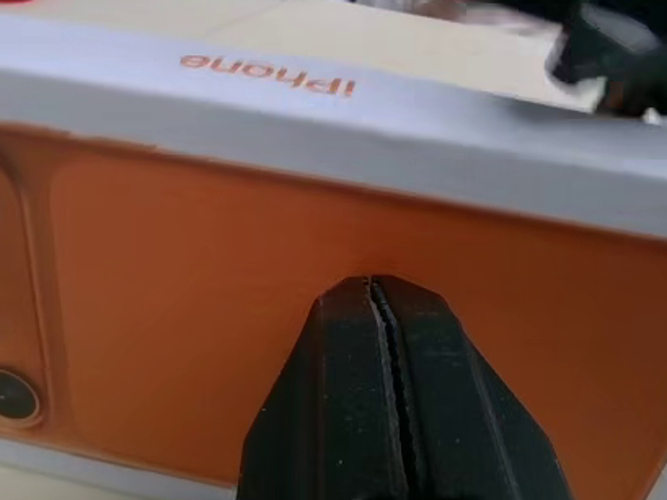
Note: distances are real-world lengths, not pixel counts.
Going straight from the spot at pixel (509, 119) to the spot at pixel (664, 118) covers 1.5 in.
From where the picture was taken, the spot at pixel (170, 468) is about 5.2 in away.
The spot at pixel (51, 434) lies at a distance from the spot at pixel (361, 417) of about 3.7 in.
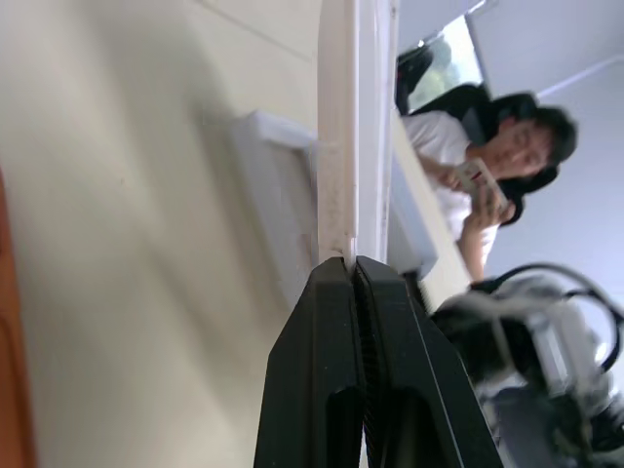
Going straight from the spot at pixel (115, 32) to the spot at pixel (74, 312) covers 5.3 in.
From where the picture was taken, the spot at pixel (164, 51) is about 8.0 in away.
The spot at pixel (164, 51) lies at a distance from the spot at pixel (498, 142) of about 42.0 in.
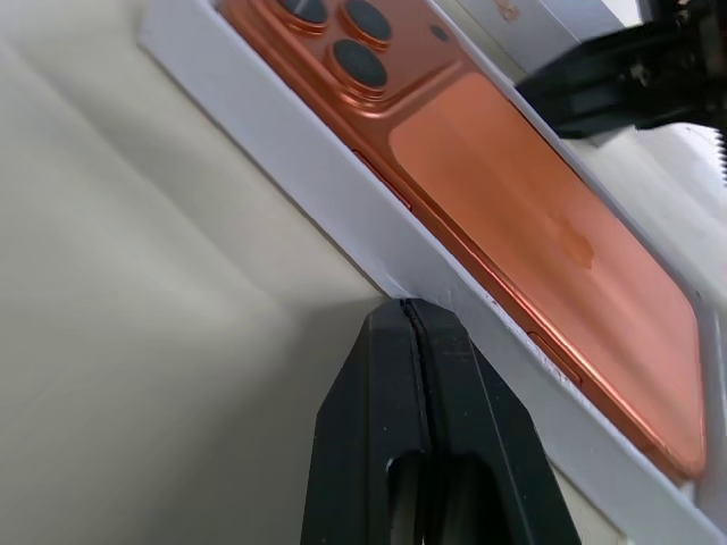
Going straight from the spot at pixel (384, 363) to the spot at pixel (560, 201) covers 3.4 in.
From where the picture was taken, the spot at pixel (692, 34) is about 5.6 in away.
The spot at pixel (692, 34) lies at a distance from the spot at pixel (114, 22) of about 6.6 in.
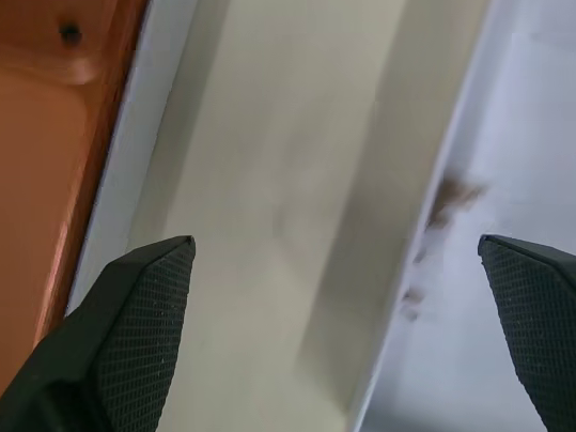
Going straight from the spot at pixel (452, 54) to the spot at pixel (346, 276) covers 3.3 in.
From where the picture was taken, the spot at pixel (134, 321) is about 2.7 in away.
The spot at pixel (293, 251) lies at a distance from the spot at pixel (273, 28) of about 3.1 in.
